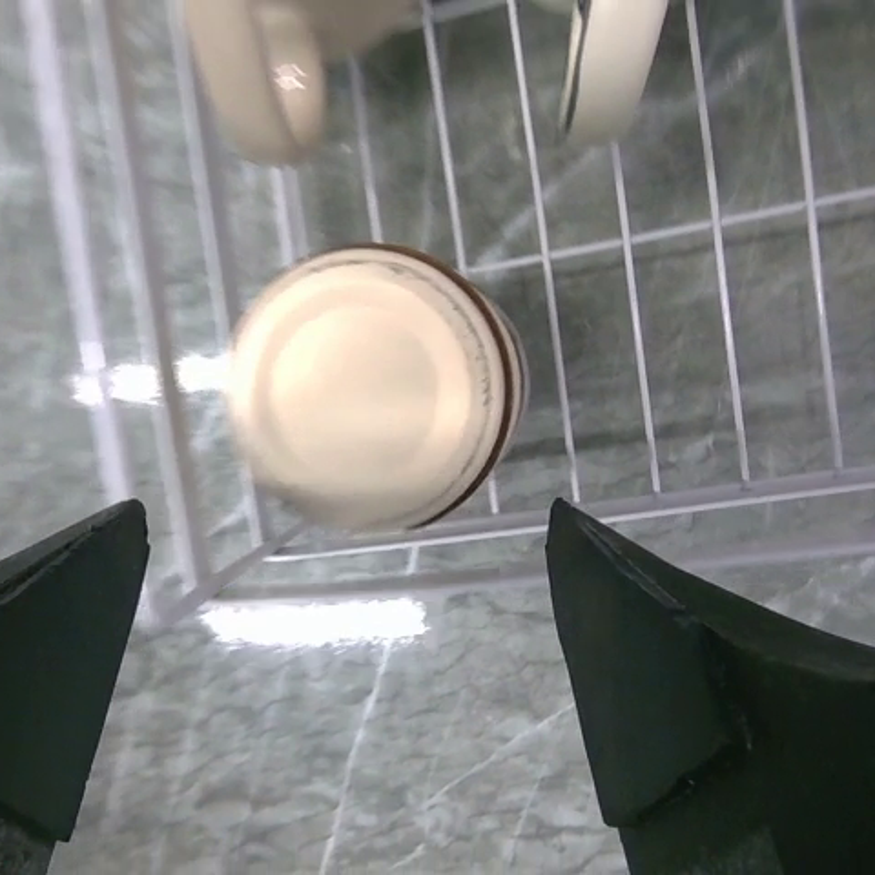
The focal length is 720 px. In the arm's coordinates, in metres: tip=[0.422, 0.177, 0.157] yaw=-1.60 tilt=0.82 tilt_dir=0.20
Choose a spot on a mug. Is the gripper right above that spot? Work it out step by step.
Mug: at (263, 53)
Spot straight below the gripper: (359, 510)
Error right in the image ≈ -0.027 m
Error up in the image ≈ 0.107 m
Image right, in the arm's axes = (cos(yaw), sin(yaw)) = (cos(-1.60), sin(-1.60)) = (-0.029, -1.000)
Image up, in the arm's axes = (-sin(yaw), cos(yaw)) = (1.000, -0.029)
Move = error right × image right + error up × image up = -0.027 × (-0.029, -1.000) + 0.107 × (1.000, -0.029) = (0.108, 0.024) m
Goal = tip + move = (0.422, 0.177) + (0.108, 0.024) = (0.530, 0.201) m
Distance to move = √(0.108² + 0.024²) = 0.111 m
Lined up (within 0.02 m)? 0.111 ≥ 0.02, so no
